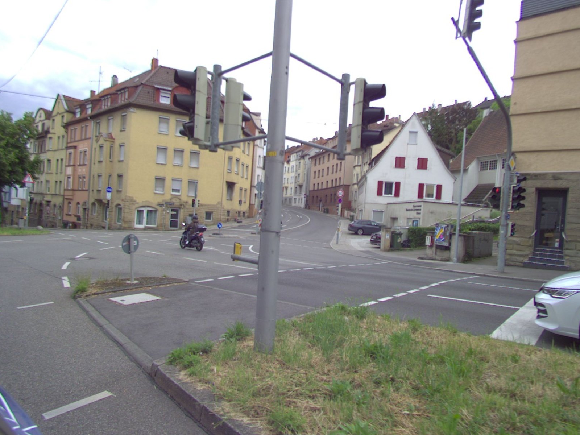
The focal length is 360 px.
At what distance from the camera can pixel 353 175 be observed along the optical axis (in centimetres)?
6691

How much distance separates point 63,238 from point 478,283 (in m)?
18.9

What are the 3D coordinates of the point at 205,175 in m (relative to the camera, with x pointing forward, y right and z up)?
(41.20, -9.64, 4.60)

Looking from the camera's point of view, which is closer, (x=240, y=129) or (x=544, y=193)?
(x=240, y=129)

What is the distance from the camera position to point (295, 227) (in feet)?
136

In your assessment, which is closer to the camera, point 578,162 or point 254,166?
point 578,162

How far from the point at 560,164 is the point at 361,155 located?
153ft

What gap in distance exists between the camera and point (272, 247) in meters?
20.6

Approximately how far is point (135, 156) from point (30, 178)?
11.2m

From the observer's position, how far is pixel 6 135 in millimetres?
30285

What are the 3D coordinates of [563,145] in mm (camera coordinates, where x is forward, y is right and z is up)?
(14043, 10559, 2709)

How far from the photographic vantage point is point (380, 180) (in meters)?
39.5

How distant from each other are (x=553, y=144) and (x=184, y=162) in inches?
1351

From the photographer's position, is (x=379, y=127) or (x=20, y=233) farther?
(x=20, y=233)

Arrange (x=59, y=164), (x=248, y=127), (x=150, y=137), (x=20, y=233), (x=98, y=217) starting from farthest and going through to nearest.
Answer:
(x=59, y=164) > (x=98, y=217) > (x=150, y=137) > (x=20, y=233) > (x=248, y=127)

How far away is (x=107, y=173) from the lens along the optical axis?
131 feet

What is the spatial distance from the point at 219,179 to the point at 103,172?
1275 cm

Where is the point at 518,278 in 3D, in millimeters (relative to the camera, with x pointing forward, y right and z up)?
(11179, 7016, -1834)

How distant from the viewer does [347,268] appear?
37.1 feet

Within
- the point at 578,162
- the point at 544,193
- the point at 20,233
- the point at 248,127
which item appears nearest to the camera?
the point at 248,127

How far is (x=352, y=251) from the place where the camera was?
21.6 m

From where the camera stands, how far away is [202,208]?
41.2m

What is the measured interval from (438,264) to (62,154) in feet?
178
